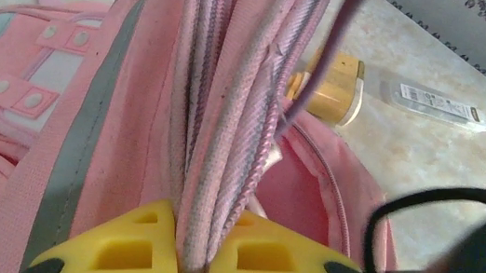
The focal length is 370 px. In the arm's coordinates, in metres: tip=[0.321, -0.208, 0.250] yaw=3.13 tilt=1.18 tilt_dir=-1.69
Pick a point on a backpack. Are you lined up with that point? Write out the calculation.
Backpack: pixel (6, 93)
Going straight down, the gripper lands at: (193, 221)
Offset right in the image ≈ -0.105 m
Offset up in the image ≈ 0.132 m
Image right, in the arm's axes = (cos(yaw), sin(yaw)) = (cos(3.13), sin(3.13)) = (-1.000, 0.012)
Image up, in the arm's axes = (-sin(yaw), cos(yaw)) = (-0.012, -1.000)
Move = offset right × image right + offset up × image up = -0.105 × (-1.000, 0.012) + 0.132 × (-0.012, -1.000) = (0.103, -0.133) m
Target = tip + move = (0.321, -0.208) + (0.103, -0.133) = (0.424, -0.341) m
Length of the move = √(0.103² + (-0.133)²) = 0.168 m
Lined up (within 0.02 m)? 0.168 ≥ 0.02, so no
